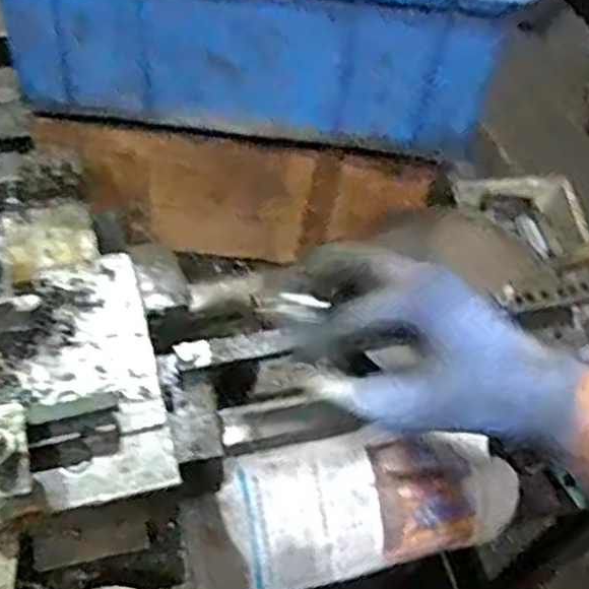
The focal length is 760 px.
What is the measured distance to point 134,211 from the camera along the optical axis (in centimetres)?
73.5

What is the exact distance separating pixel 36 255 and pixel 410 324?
1.068ft

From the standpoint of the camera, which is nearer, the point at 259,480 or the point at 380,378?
the point at 380,378

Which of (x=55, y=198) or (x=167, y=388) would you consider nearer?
(x=167, y=388)

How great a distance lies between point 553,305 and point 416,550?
22.6 cm

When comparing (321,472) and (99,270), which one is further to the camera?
(321,472)

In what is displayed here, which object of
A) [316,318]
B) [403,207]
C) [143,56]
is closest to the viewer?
[316,318]

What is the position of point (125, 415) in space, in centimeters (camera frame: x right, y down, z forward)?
(-10.2, 7.4, 45.1)

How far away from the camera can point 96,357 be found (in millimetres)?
478

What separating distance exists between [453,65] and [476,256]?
6.08 inches

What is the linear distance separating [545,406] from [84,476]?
252 millimetres

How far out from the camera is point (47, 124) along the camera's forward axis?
0.66 m

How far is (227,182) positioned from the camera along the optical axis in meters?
0.70

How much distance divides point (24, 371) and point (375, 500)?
301 mm

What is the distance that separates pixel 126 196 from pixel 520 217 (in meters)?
0.42

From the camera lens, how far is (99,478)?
425 mm

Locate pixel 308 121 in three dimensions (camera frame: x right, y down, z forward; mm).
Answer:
(10, -139, 638)

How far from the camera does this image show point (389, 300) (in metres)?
0.36

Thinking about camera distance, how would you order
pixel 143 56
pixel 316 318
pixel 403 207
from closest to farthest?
pixel 316 318 < pixel 143 56 < pixel 403 207

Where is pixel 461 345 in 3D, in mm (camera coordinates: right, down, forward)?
(76, 24, 353)

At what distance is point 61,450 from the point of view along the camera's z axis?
0.43 meters

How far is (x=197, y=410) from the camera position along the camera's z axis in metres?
0.52

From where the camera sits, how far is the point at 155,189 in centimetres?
71.3
